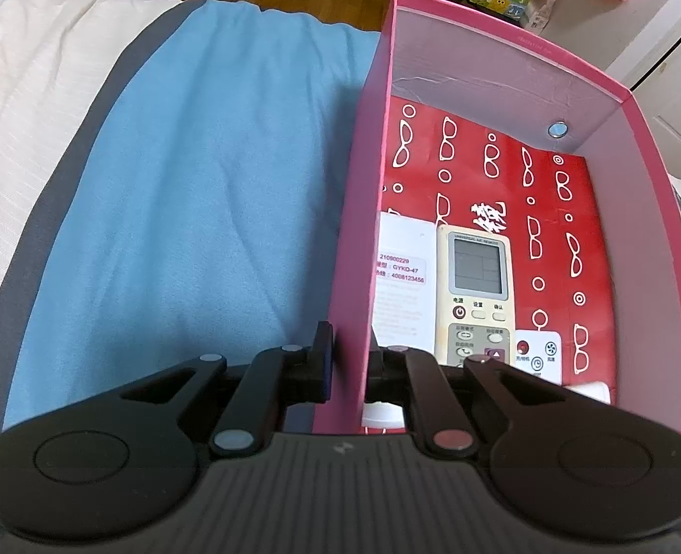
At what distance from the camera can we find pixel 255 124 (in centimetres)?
25.0

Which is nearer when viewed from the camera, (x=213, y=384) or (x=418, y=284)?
(x=213, y=384)

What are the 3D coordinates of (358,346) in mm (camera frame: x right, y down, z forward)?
(5, 22, 117)

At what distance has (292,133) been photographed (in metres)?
0.26

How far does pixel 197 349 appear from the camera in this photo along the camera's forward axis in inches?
7.62

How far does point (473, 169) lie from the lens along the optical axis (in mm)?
259

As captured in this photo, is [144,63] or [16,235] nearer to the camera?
[16,235]

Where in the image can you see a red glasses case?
[552, 215]

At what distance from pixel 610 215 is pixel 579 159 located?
6.3 cm

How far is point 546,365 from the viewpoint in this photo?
0.21 meters

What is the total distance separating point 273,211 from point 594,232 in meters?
0.24

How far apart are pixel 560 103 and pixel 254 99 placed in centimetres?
24.2

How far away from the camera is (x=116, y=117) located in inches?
8.77

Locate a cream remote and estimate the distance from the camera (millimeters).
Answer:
(479, 280), 219 millimeters

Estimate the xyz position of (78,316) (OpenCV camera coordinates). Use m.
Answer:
(-0.150, 0.025, 0.178)

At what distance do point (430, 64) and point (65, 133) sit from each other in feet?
0.90

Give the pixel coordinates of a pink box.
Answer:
(362, 215)

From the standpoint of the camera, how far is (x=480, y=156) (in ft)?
0.86

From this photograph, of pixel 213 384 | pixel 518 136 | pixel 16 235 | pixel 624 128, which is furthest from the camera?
pixel 518 136

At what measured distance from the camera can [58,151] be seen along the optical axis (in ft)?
0.67

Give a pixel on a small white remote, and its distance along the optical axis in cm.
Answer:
(537, 355), 21.1 cm
